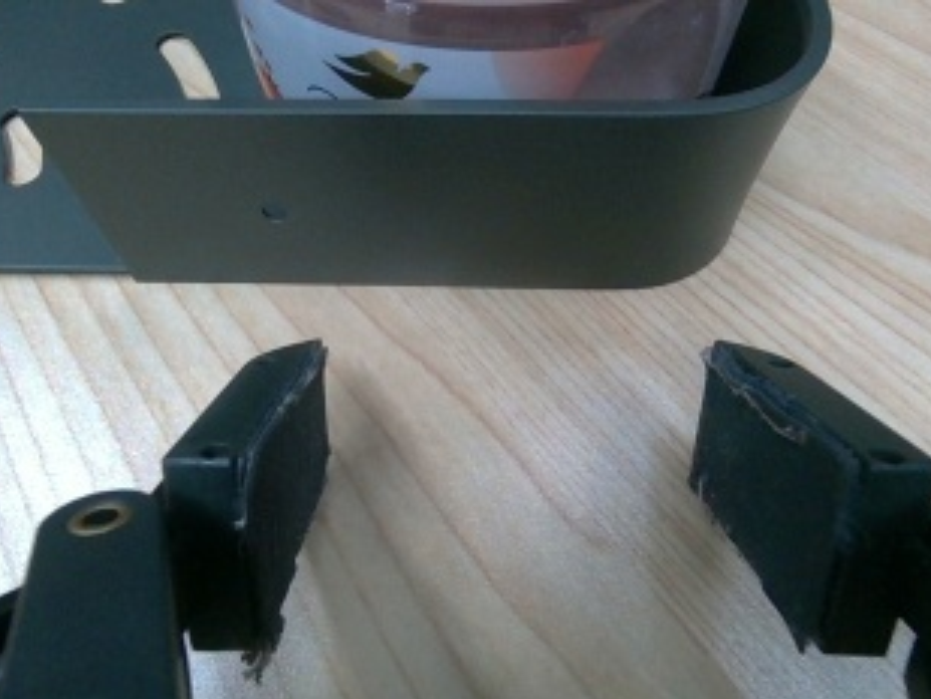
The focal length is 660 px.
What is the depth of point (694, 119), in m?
0.092
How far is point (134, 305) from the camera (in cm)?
12.5
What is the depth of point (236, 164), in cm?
10.1
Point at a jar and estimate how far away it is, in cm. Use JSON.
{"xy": [335, 49], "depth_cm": 9.3}
